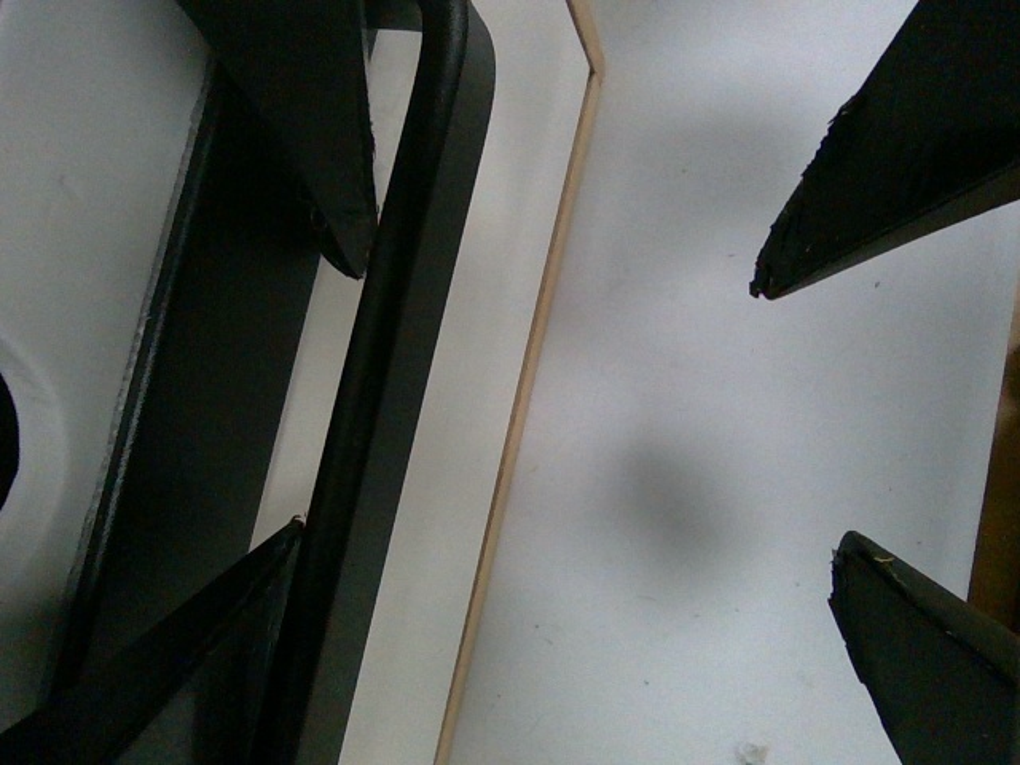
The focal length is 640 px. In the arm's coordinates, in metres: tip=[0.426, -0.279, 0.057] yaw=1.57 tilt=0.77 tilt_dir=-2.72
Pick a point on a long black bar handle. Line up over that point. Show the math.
Long black bar handle: at (391, 367)
Spot straight below the gripper: (668, 511)
Gap right in the image ≈ -0.016 m
Gap up in the image ≈ 0.021 m
Image right, in the arm's axes = (cos(yaw), sin(yaw)) = (cos(1.57), sin(1.57)) = (0.001, 1.000)
Image up, in the arm's axes = (-sin(yaw), cos(yaw)) = (-1.000, 0.001)
Move = gap right * image right + gap up * image up = -0.016 * (0.001, 1.000) + 0.021 * (-1.000, 0.001) = (-0.021, -0.016) m
Goal = tip + move = (0.426, -0.279) + (-0.021, -0.016) = (0.405, -0.295) m
Length of the move = sqrt((-0.021)^2 + (-0.016)^2) = 0.026 m
Lined up to begin with (within 0.02 m)? 0.026 >= 0.02, so no
